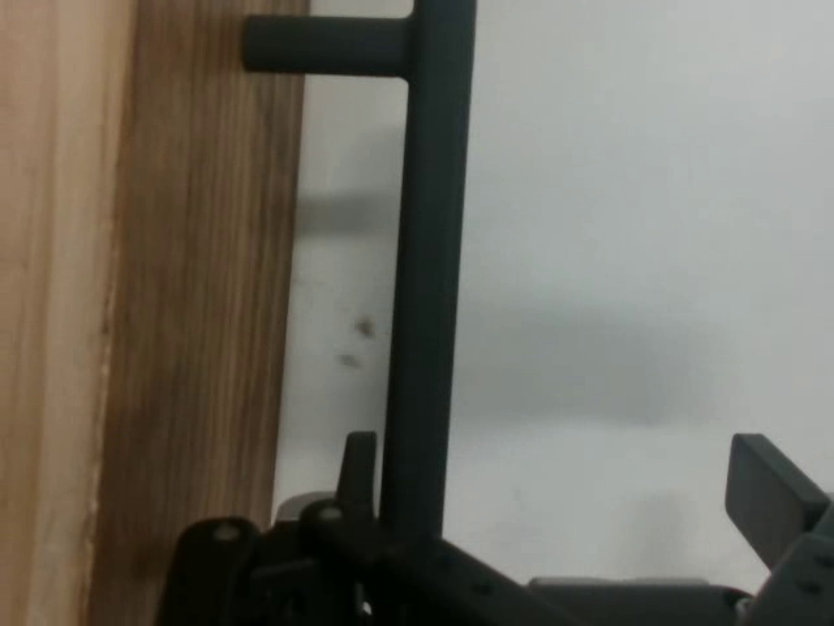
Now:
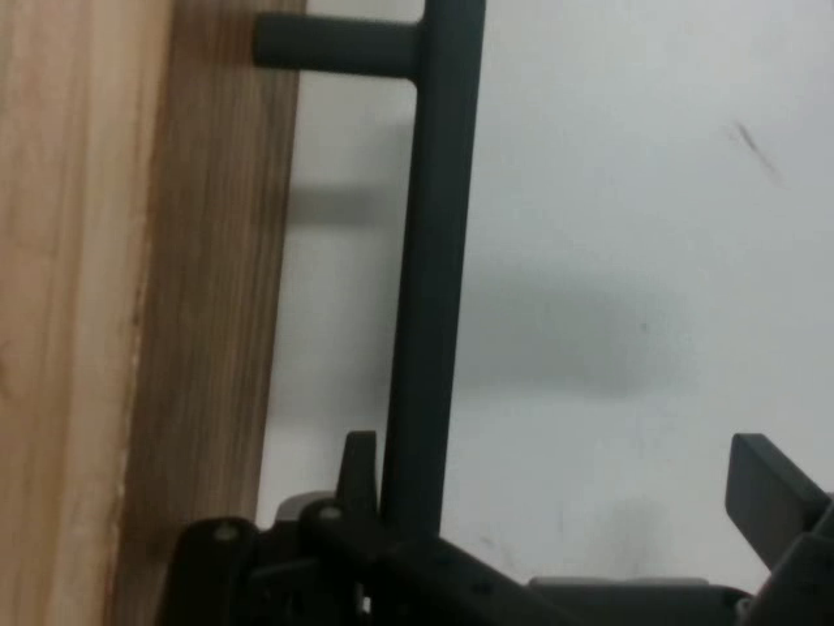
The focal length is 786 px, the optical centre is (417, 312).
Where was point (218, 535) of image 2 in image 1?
on the gripper
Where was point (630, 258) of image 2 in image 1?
out of view
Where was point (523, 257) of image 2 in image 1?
out of view
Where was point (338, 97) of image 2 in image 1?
[708, 102]
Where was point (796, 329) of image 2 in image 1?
out of view
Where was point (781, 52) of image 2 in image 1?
out of view
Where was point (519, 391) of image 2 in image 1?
out of view
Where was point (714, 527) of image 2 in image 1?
out of view
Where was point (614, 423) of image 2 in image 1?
out of view
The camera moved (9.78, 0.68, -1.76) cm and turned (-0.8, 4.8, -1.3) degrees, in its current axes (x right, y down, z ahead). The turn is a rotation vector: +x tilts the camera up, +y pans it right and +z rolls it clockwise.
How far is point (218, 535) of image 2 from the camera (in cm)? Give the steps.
Match in image 1: it moves with the camera, so can't triangulate
Estimated depth ≈ 11.8 cm
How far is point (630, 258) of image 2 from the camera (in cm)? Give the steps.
Match in image 1: out of view, so can't triangulate
Estimated depth ≈ 25.8 cm
